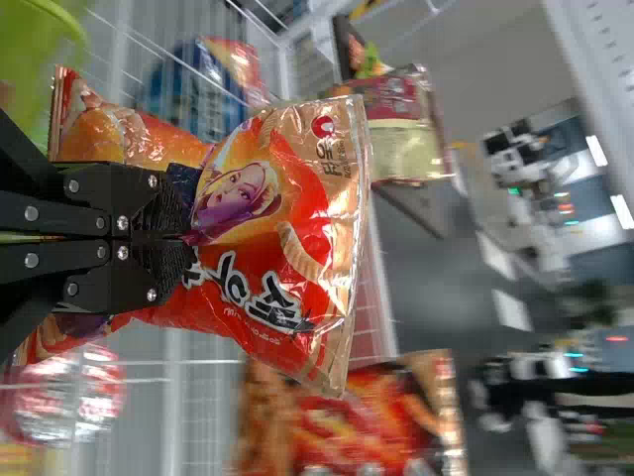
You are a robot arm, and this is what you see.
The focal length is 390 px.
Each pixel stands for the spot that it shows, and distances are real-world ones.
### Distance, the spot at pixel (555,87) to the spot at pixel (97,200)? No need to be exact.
2499 mm.

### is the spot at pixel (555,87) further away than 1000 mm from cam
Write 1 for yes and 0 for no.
1

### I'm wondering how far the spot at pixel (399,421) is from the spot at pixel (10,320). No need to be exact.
302 mm.

